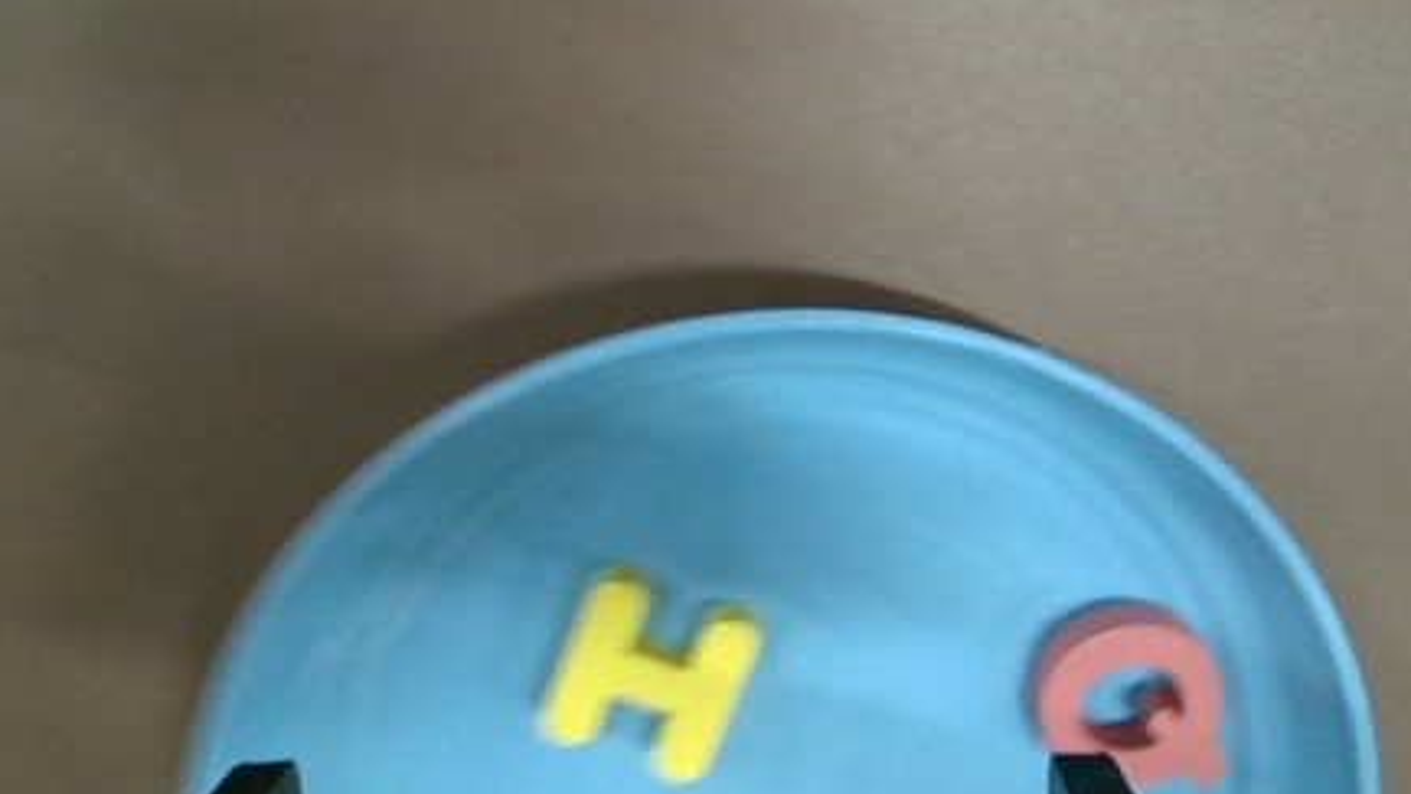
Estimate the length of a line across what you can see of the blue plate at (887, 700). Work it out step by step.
Physical size ~ 18.4 cm
Opposite edges: (207, 700), (1363, 700)
Size in the image = 1363 - 207 = 1156 px
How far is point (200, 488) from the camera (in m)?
0.213
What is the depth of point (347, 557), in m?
0.199
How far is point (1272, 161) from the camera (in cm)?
20.9
